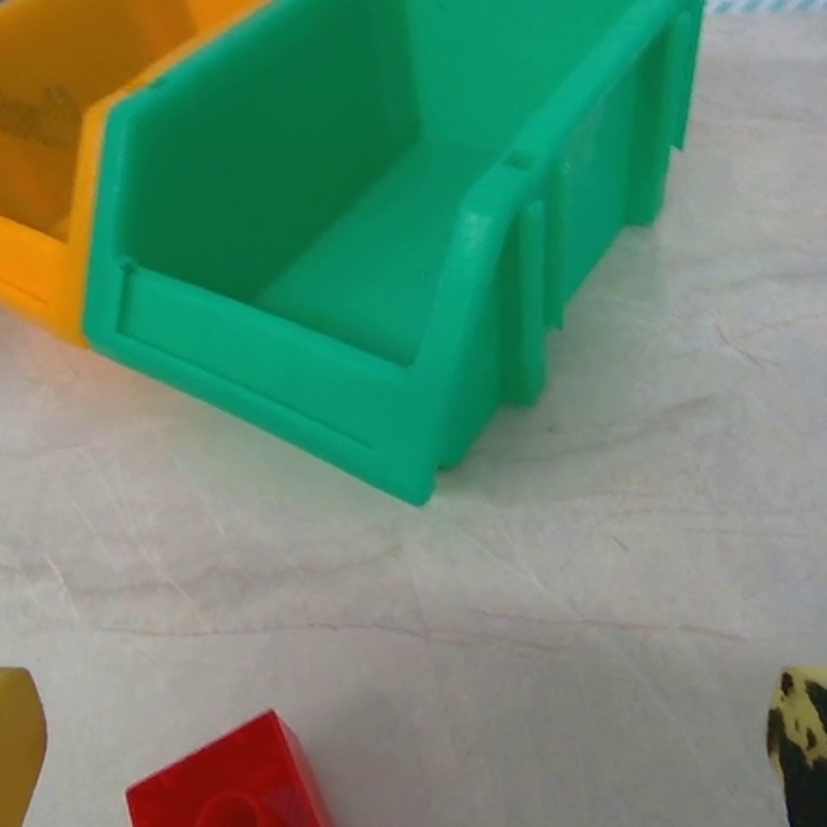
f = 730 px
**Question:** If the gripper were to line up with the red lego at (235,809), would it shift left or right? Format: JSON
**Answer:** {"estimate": "left"}

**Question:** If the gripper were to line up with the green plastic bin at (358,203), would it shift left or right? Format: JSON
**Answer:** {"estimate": "left"}

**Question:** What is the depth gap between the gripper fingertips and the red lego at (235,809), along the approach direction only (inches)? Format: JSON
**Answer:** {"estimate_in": 0.9}

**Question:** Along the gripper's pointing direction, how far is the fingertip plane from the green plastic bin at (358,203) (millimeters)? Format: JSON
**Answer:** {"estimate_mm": 226}

